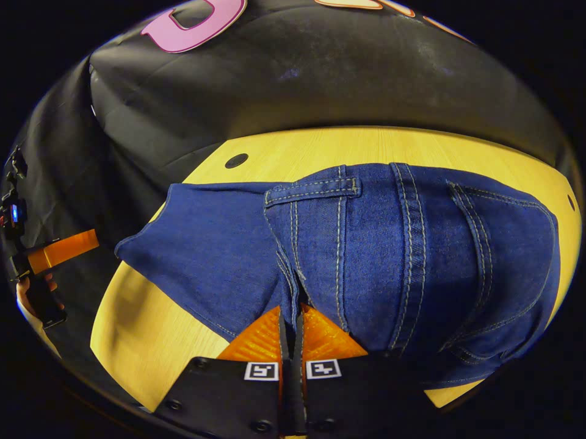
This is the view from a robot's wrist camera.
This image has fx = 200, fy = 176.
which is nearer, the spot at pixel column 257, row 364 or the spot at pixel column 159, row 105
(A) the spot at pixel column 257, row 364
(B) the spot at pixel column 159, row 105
A
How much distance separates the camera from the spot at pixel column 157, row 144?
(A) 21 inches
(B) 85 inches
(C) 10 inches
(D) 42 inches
A
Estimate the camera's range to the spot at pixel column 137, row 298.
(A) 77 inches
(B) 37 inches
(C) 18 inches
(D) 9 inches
D
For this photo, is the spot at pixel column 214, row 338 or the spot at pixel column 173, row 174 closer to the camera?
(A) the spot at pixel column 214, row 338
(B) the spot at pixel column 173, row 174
A
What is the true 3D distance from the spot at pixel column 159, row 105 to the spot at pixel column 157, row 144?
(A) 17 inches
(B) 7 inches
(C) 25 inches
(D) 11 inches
B
